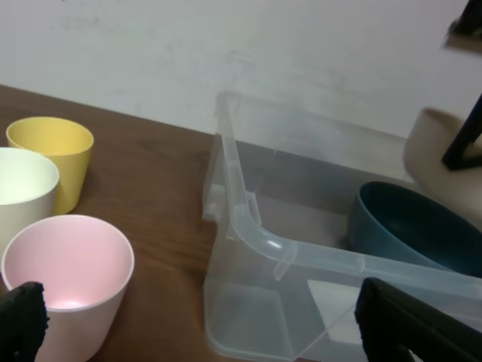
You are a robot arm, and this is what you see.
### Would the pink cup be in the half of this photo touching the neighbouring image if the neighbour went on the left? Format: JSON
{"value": "yes"}

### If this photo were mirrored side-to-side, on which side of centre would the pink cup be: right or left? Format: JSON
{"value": "right"}

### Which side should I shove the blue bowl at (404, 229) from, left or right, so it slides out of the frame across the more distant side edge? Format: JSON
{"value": "right"}

